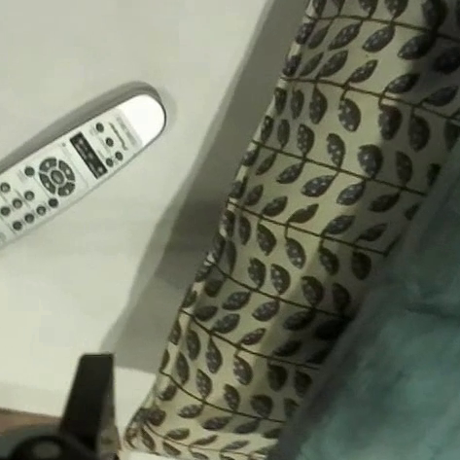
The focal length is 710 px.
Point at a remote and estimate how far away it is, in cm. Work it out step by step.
Position in the image: (22, 197)
Endpoints: (47, 143), (80, 198)
Size in the image = √((80 - 47)² + (198 - 143)²) = 64 px
True size ≈ 4.6 cm
Distance from the camera = focal length · true size / size in the image = 710 · 4.6 / 64 = 51.0 cm
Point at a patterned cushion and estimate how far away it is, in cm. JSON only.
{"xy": [407, 24], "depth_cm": 40.5}
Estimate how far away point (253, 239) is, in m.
0.457
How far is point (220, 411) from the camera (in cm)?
47.4
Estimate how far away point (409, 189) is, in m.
0.427
